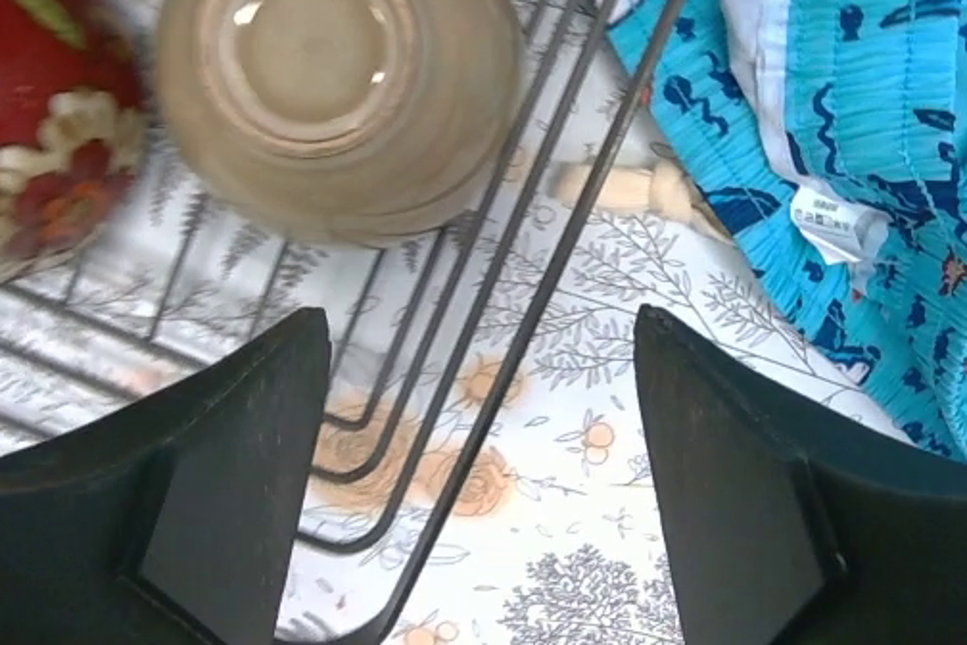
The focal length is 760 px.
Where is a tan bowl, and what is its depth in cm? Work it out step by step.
Position in the image: (340, 35)
Edge pixels: (161, 32), (517, 91)
Apparent size = sqrt((517 - 161)**2 + (91 - 32)**2) = 361 px
True size ~ 9.3 cm
Distance = focal length * true size / apparent size = 760 * 9.3 / 361 = 19.6 cm
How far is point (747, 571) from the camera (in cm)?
8.6
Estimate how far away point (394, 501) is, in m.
0.282
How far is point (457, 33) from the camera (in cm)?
19.0
